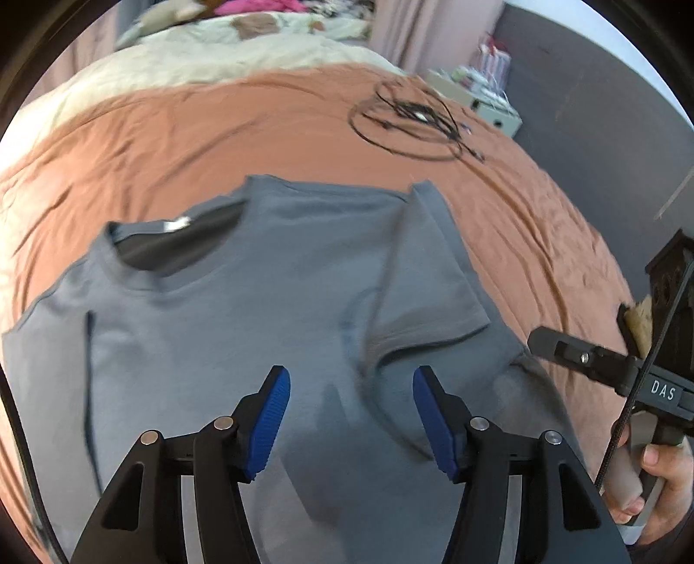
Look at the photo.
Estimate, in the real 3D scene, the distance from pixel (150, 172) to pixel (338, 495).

roughly 0.393m

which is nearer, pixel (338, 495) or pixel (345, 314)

Going with pixel (338, 495).

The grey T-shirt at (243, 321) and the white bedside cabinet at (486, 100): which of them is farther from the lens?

The white bedside cabinet, it's more distant.

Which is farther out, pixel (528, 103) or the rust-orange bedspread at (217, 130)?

Pixel (528, 103), it's more distant.

